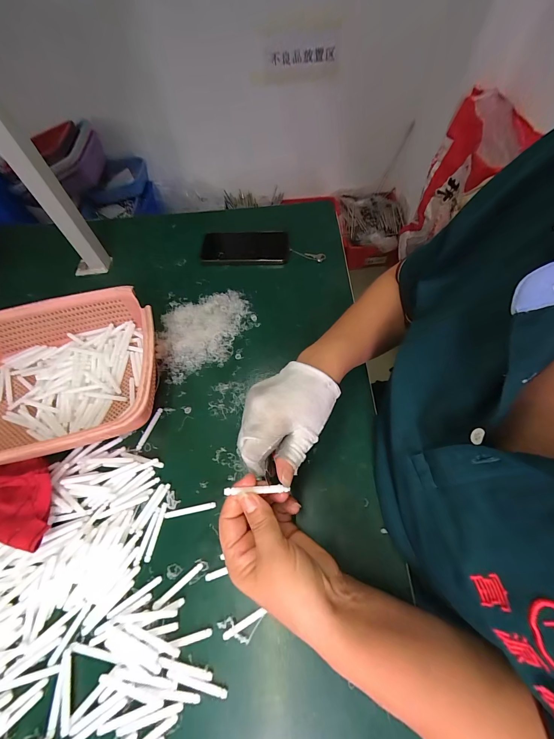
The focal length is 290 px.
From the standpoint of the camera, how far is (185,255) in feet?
1.738

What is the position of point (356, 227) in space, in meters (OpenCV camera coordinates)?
(0.378, -0.674, 1.383)

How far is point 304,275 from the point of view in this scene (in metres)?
0.509

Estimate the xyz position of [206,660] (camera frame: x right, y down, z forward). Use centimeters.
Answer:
(-6.7, 27.8, 27.8)

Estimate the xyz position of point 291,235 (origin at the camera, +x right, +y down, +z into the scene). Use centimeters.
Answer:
(2.6, -24.6, 53.4)

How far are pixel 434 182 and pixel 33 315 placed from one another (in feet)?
4.429

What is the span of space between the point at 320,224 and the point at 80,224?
1.308 ft

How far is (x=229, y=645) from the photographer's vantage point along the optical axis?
0.281 meters

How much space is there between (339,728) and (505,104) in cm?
150.0

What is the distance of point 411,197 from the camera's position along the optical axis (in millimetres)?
1523

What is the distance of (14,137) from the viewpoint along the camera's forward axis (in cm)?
34.2

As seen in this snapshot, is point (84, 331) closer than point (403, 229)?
Yes

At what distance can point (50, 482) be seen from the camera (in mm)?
347

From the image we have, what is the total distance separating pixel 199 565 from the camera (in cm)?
31.4

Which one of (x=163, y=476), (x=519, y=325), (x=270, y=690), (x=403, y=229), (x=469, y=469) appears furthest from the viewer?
(x=403, y=229)

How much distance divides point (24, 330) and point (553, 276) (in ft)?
1.899

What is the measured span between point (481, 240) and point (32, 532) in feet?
1.640

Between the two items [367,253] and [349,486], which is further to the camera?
[367,253]

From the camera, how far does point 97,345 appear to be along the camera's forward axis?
1.428ft

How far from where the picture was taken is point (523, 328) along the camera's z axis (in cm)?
14.9

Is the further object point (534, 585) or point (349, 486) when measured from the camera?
point (349, 486)

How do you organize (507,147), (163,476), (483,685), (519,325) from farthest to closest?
(507,147), (163,476), (483,685), (519,325)

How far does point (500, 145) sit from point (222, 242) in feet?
3.666
